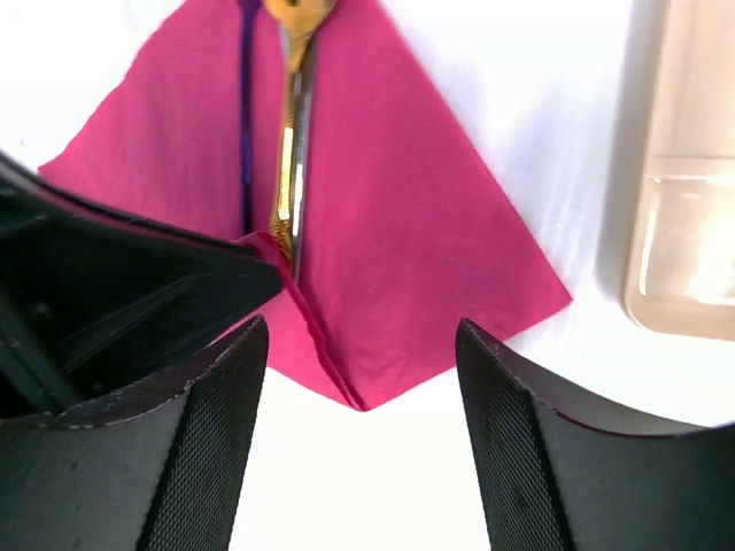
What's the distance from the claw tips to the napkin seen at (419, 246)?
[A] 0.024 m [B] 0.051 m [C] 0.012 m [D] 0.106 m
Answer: [B] 0.051 m
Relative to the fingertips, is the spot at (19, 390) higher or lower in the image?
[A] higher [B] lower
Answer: [B] lower
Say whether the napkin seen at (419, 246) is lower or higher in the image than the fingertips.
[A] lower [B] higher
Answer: [B] higher
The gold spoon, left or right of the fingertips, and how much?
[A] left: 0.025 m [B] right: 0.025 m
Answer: [A] left: 0.025 m
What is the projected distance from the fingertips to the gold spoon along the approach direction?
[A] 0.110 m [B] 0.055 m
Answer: [A] 0.110 m
